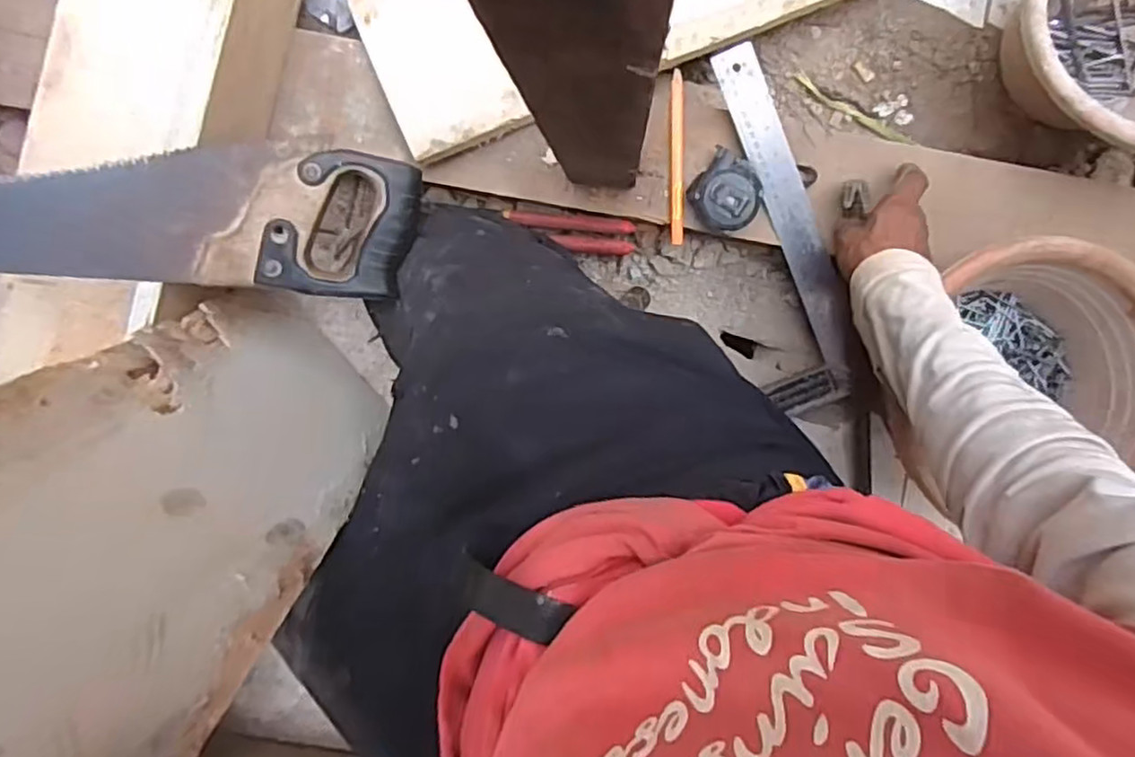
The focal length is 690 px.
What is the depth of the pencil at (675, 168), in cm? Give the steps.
Opposite edges: (675, 68), (675, 247)
Actual span parallel to the image plane ~ 16.7 cm
Span in the image = 247 - 68 = 179 px
Distance = focal length * actual span / span in the image = 690 * 16.7 / 179 = 64.4 cm
